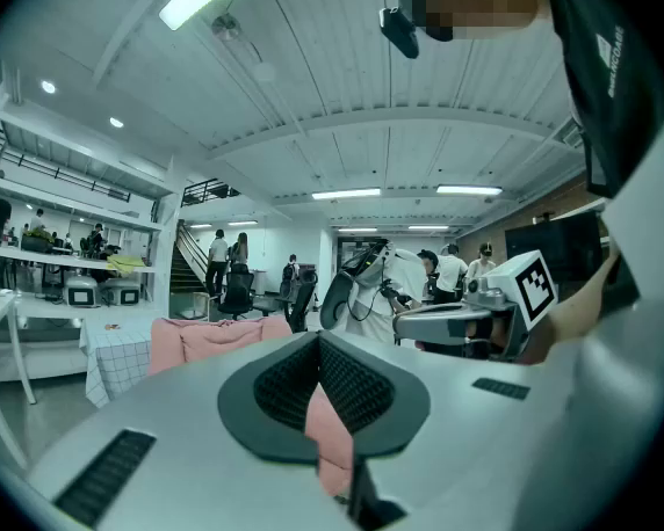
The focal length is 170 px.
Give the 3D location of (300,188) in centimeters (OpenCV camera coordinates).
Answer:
(-59.3, -146.5, 307.5)

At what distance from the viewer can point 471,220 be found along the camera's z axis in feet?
12.305

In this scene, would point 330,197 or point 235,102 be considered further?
point 330,197

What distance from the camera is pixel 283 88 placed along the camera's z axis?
1.068 meters

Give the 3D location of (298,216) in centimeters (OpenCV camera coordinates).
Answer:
(-77.2, -116.1, 393.9)

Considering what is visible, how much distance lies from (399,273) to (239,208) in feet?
13.162

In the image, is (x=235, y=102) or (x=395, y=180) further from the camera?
(x=395, y=180)

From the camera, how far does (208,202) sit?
3497 mm

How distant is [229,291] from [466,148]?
395.1cm

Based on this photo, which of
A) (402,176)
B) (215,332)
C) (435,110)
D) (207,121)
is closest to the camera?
(215,332)

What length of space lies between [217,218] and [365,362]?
5.254 meters

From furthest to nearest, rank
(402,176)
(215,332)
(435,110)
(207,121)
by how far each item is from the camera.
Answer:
(402,176) → (207,121) → (435,110) → (215,332)

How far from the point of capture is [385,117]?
1.251 metres

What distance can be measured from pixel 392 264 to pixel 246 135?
7.248ft

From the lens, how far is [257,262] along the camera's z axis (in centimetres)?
407.4

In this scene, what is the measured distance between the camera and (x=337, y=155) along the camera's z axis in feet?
6.956

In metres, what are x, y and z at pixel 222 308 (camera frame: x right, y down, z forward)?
(-1.567, 0.660, 2.227)

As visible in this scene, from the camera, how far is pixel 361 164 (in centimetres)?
228.2

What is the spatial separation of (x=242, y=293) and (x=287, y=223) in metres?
2.076

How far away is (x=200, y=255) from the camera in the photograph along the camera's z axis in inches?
146.79

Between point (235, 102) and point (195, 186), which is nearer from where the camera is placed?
point (235, 102)

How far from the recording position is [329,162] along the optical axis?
227.4cm

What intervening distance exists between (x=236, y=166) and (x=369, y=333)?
9.547 feet
